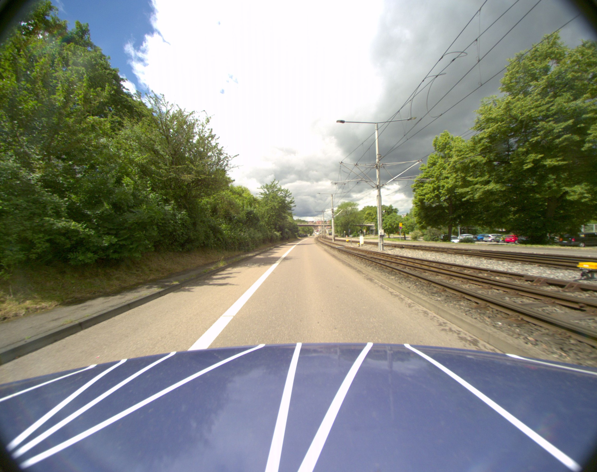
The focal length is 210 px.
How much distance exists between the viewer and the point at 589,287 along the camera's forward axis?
17.4 feet

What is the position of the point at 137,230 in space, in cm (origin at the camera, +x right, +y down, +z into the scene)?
(-551, -28, 711)

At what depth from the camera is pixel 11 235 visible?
4.50 m

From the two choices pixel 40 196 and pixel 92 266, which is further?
pixel 92 266

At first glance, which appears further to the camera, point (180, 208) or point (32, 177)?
point (180, 208)

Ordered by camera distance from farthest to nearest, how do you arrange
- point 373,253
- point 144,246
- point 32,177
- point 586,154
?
1. point 586,154
2. point 373,253
3. point 144,246
4. point 32,177

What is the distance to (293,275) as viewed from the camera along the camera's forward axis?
892 centimetres

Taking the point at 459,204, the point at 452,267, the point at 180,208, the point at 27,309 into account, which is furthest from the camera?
the point at 459,204

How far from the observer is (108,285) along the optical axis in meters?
6.44

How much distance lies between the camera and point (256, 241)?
2426cm

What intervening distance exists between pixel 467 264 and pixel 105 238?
14023mm

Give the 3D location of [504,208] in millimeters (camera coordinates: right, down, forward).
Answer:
(19309, -2840, 19733)

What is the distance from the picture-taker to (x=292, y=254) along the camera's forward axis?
18746 mm

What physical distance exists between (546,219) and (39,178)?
91.6ft

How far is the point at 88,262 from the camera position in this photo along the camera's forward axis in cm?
593

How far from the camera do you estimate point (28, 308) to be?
4.43 meters

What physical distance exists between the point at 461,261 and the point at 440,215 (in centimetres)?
2058

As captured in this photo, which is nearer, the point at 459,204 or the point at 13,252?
the point at 13,252

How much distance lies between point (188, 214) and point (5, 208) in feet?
22.8

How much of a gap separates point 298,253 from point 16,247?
16137 mm

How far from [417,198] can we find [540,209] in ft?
36.5

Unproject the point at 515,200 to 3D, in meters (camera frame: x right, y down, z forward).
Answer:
(17.56, -3.11, 17.09)

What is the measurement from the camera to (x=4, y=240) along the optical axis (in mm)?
4432
